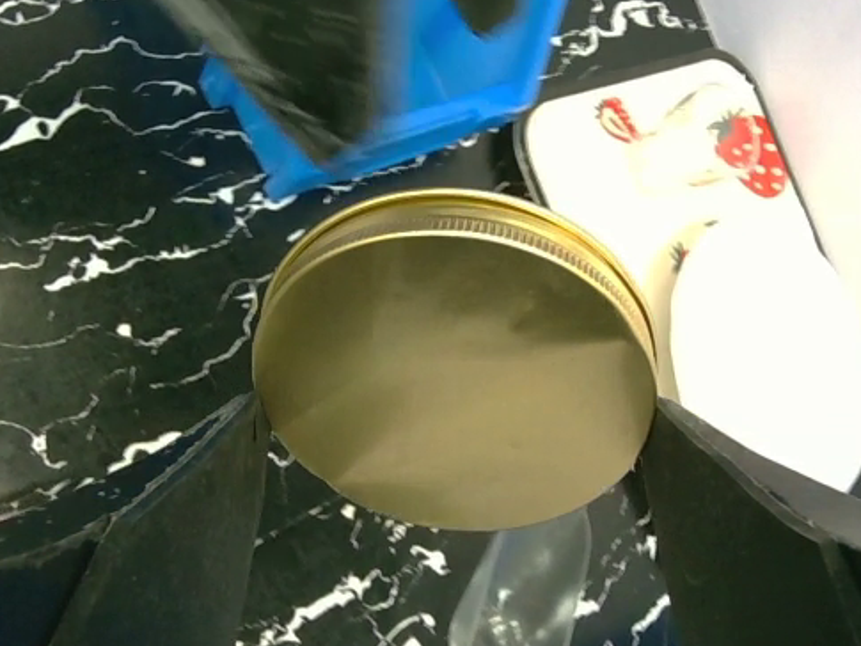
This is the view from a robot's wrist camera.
40 mm wide hole, the gold lid pass or not
(yes/no)
=> no
Of the two, the gold lid and the blue bin @ (451, 82), which one is farther back? Answer in a sentence.
=> It's the blue bin.
